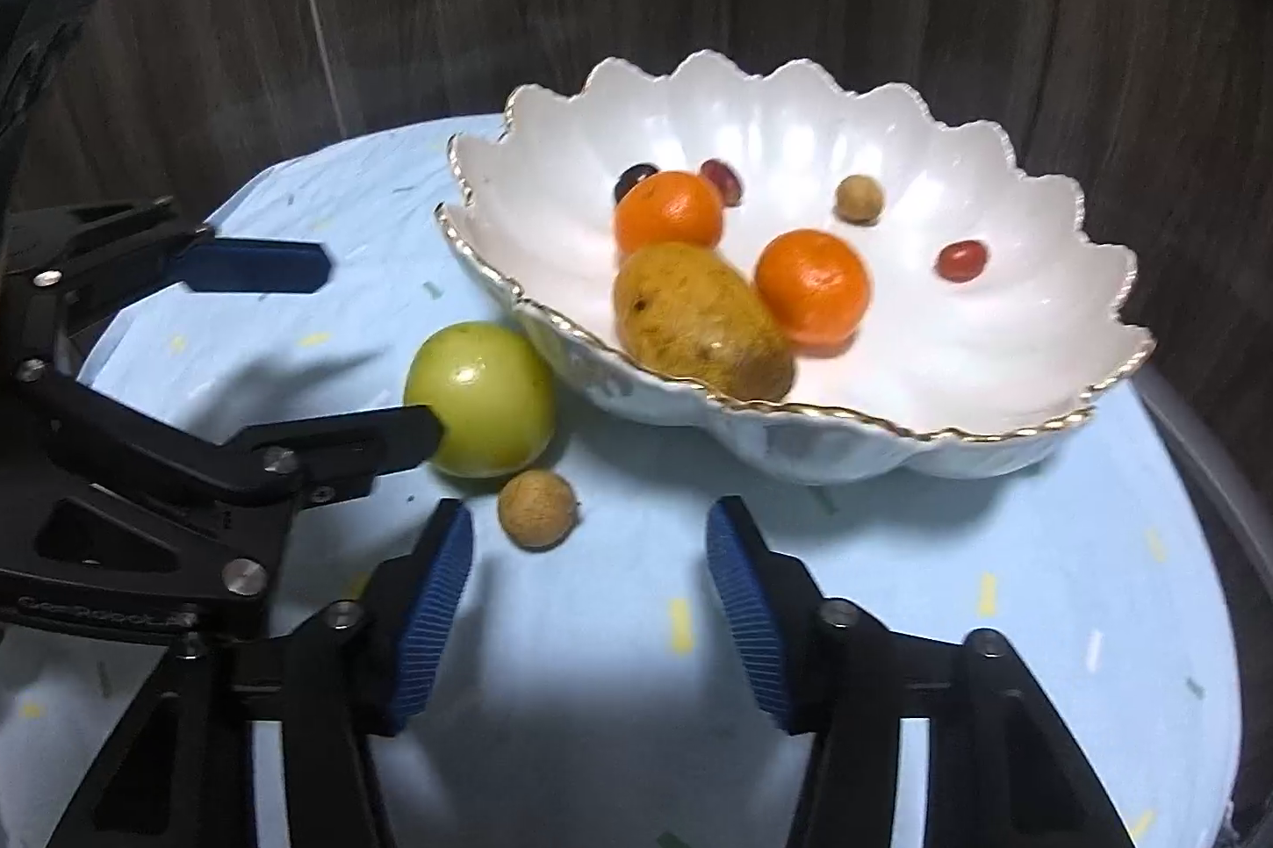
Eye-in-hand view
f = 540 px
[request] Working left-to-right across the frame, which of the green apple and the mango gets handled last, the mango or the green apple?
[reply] the mango
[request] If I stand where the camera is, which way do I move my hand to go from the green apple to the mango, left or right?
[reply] right
